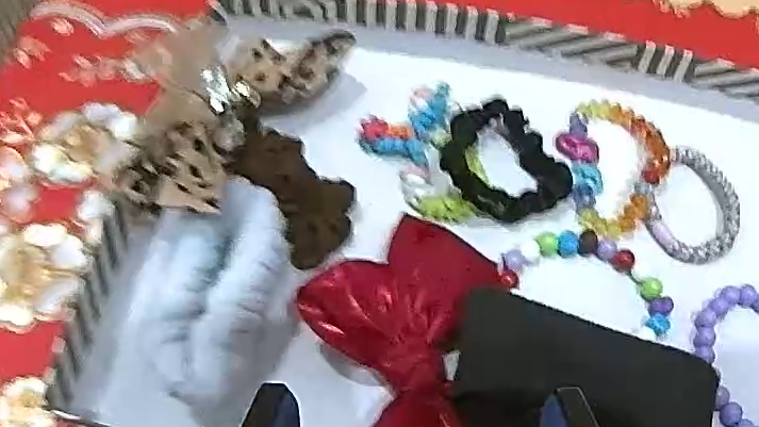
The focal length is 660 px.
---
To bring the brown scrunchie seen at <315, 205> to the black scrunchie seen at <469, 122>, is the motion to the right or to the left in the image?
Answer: right
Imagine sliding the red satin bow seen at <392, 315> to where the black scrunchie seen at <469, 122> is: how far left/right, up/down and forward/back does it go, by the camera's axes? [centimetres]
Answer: right: 3.3cm, then up: 8.2cm, then forward: 5.6cm
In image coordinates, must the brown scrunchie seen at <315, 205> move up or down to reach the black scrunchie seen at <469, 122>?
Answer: up
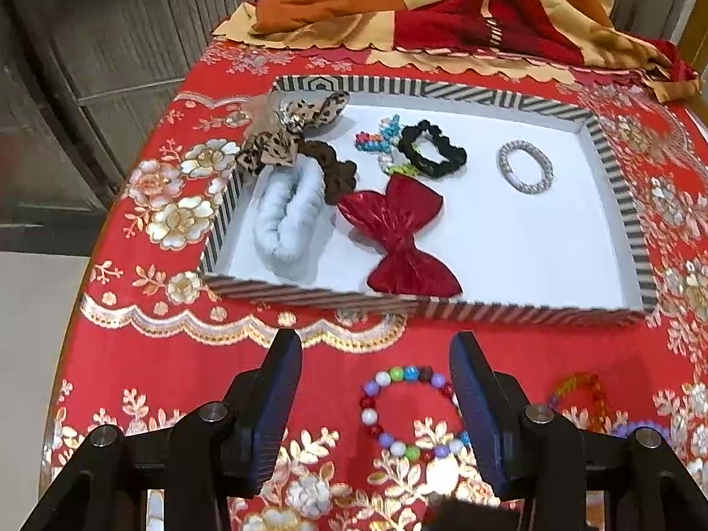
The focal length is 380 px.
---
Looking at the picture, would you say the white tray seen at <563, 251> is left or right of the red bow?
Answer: right
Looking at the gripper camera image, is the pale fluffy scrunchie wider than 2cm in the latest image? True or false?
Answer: true
